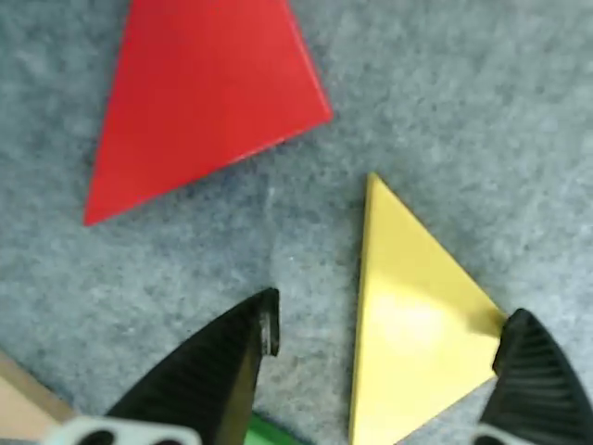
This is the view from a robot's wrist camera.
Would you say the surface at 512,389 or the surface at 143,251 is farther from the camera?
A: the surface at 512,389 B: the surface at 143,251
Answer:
B
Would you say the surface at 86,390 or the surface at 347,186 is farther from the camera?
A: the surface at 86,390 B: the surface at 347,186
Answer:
A
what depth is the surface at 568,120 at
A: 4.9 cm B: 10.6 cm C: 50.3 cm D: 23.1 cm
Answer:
B
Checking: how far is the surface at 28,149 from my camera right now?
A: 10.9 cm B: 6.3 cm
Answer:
A
